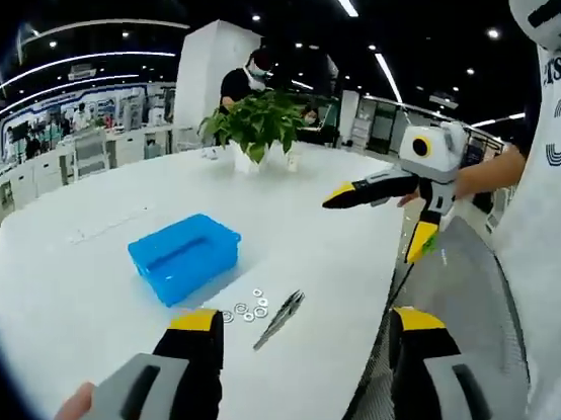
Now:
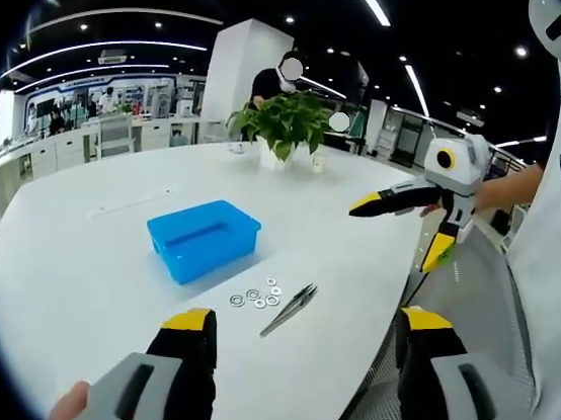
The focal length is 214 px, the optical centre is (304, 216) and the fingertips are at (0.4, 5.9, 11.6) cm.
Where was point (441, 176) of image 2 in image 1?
[417, 164]
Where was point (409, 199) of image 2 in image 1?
[385, 189]
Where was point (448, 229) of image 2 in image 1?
[429, 217]
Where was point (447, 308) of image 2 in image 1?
[435, 296]
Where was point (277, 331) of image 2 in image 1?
[269, 342]
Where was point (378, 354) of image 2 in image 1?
[372, 353]
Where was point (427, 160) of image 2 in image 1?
[403, 149]
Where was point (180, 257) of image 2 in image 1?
[164, 278]
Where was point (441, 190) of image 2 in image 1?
[418, 179]
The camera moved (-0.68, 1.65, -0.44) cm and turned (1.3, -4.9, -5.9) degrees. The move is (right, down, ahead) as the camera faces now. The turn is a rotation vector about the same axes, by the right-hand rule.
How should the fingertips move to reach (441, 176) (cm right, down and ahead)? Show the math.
Match in image 1: (417, 164)
Lens distortion: too large to triangulate
Depth: about 23.5 cm
Right of the camera: about 17.8 cm
Down from the camera: about -5.2 cm
From the fingertips = (right, down, depth) - fingertips = (17.8, -5.2, 23.5) - (0.4, 5.9, 11.6) = (17.4, -11.1, 11.9) cm
Between the fingers? no
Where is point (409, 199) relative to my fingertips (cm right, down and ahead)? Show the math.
Match in image 1: (385, 189)
Lens distortion: small
Corrected for the turn = (385, 189) rotated by (-1.3, 4.9, 5.9) degrees = (409, 203)
Parallax in y = 203 - 199 = 4 px, too small to triangulate
Depth: about 25.5 cm
Right of the camera: about 13.7 cm
Down from the camera: about -2.2 cm
From the fingertips = (right, down, depth) - fingertips = (13.7, -2.2, 25.5) - (0.4, 5.9, 11.6) = (13.3, -8.1, 13.9) cm
Between the fingers? no
